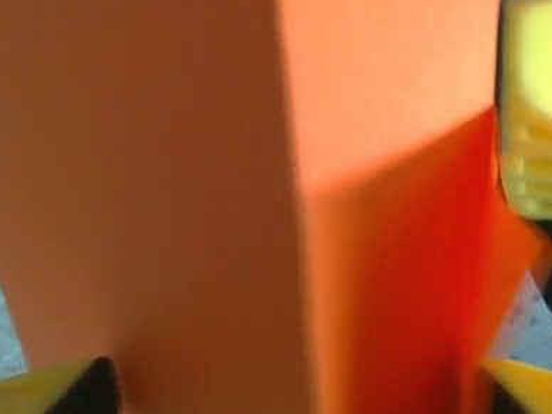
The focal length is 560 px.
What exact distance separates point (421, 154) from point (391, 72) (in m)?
0.012

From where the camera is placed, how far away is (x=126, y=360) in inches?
3.85

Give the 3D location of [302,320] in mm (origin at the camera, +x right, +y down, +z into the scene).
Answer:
(3, 13, 64)

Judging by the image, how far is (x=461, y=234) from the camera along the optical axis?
0.259 ft

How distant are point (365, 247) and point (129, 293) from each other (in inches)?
1.62

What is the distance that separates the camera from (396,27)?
61 millimetres

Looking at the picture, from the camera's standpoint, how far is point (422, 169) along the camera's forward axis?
0.227 feet

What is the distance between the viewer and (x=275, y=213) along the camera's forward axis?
0.198ft

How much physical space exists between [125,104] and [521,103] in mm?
58

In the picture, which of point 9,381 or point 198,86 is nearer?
point 198,86

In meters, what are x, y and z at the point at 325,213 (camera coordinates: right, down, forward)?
(0.005, 0.001, 0.060)

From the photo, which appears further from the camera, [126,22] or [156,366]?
[156,366]

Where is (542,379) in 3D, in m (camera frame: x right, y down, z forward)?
(0.038, 0.025, 0.081)

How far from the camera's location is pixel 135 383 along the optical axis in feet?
0.325

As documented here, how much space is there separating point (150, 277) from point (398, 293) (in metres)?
0.035

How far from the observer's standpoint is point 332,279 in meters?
0.064

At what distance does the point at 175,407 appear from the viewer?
0.302 ft

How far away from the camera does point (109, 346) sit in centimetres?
10.0

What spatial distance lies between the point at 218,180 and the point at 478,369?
52 mm

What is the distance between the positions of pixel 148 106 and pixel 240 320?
0.095ft
